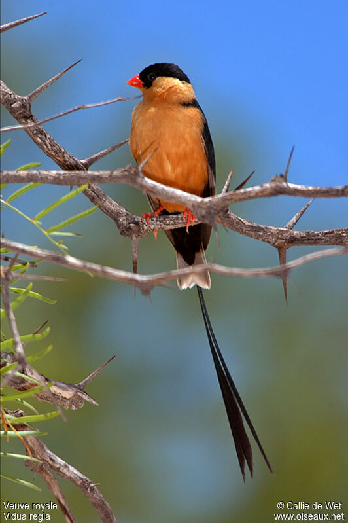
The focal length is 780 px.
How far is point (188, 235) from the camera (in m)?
0.467
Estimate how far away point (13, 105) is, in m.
0.361
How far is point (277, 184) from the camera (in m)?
0.282
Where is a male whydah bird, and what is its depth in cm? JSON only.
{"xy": [195, 175], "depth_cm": 44.5}
